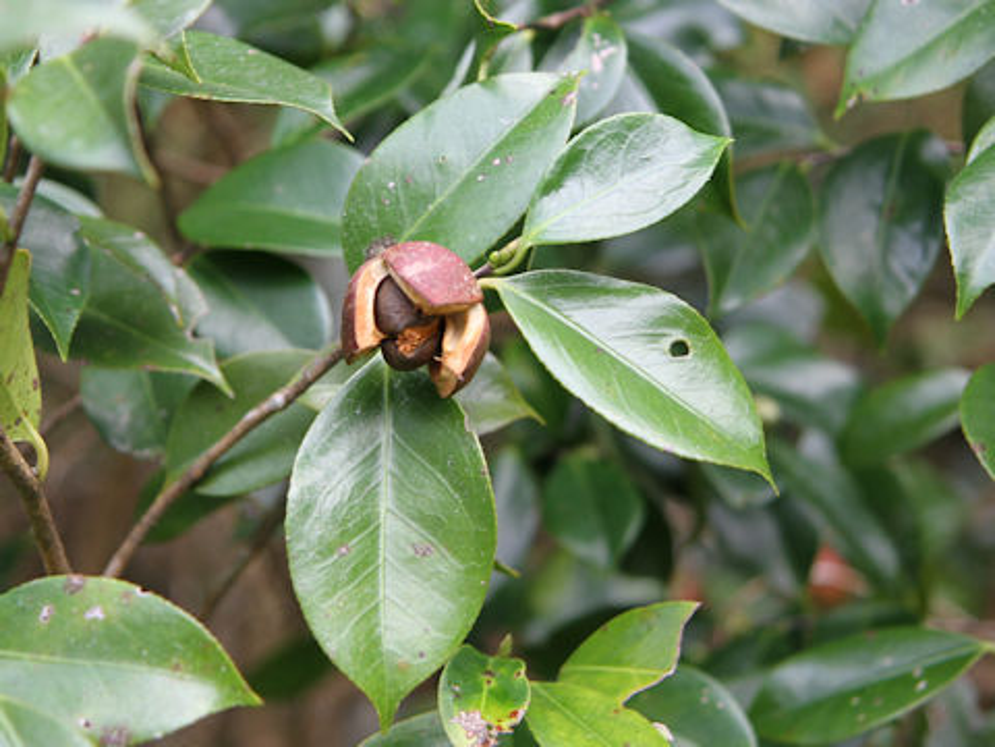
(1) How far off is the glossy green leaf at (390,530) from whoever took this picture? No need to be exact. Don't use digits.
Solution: Three hundred eleven millimetres
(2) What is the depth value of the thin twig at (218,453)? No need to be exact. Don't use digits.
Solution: Three hundred thirty-nine millimetres
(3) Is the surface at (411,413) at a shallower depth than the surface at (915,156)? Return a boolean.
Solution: True
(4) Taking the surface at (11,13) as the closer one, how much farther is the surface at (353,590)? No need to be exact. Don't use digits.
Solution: Seventy-four millimetres
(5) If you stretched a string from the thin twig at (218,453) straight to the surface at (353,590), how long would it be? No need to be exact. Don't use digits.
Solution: Fifty-three millimetres
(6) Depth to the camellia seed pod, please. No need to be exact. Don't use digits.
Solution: Two hundred ninety-nine millimetres
